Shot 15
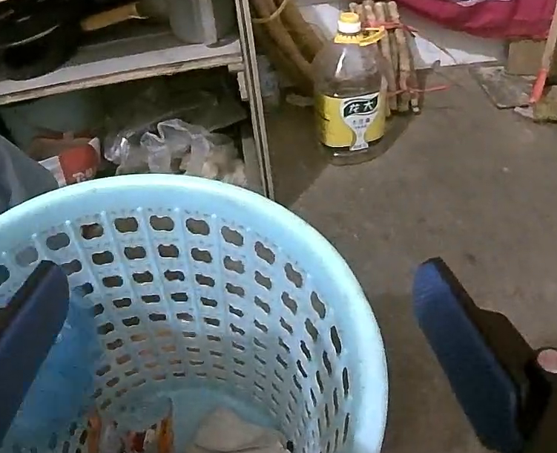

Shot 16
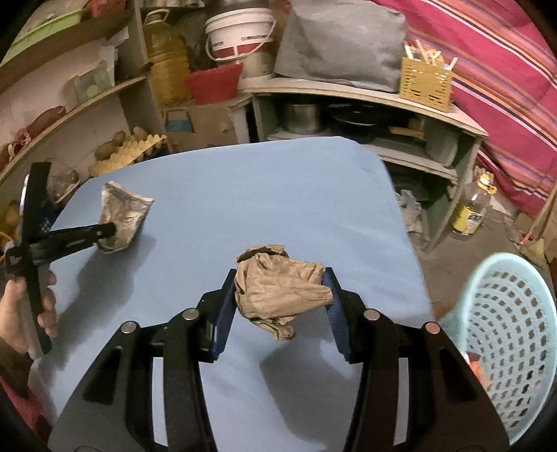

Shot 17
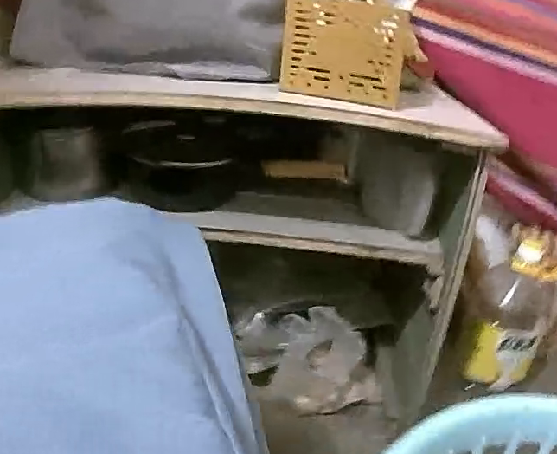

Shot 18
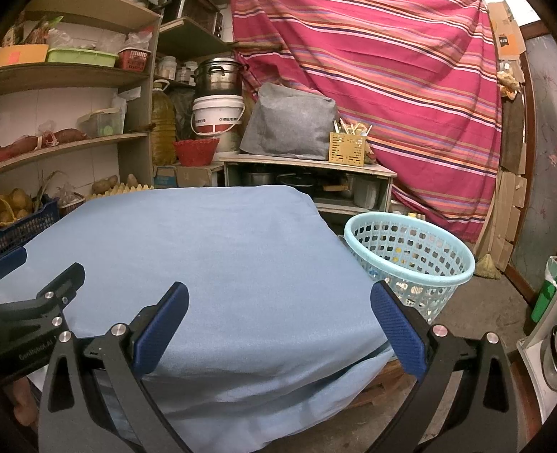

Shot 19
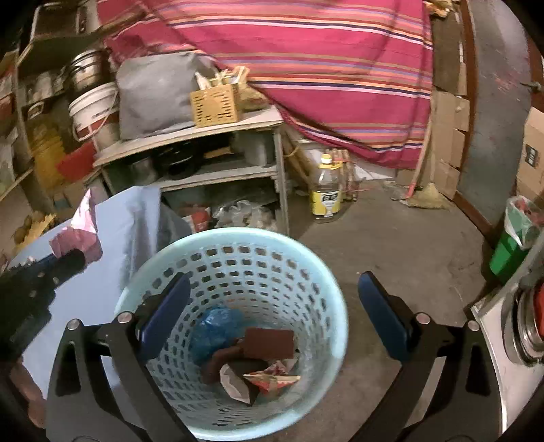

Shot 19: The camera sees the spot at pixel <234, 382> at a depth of 23.5 cm.
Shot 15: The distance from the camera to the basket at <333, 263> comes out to 21.7 cm.
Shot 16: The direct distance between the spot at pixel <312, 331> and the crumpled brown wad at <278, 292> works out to 9.1 cm.
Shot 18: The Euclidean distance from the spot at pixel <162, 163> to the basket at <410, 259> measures 115.6 cm.
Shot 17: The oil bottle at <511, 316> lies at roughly 94.1 cm from the camera.
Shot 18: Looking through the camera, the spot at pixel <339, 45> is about 91.7 cm away.
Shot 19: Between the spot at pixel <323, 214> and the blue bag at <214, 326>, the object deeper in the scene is the spot at pixel <323, 214>.
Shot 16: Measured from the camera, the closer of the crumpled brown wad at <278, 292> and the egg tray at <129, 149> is the crumpled brown wad.
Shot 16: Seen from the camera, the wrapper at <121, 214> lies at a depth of 25.4 cm.
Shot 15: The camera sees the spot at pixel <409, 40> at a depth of 117.4 cm.
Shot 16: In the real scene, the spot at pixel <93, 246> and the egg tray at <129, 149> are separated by 59.4 cm, point to point.
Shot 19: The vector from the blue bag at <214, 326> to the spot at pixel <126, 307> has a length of 14.4 cm.
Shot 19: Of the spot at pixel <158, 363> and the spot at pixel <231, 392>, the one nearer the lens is the spot at pixel <158, 363>.
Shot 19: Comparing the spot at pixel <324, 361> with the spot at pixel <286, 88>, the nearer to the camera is the spot at pixel <324, 361>.
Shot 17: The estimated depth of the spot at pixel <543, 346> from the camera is 117.9 cm.
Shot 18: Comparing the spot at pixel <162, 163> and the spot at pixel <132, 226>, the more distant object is the spot at pixel <162, 163>.
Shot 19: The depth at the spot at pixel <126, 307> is 18.6 cm.
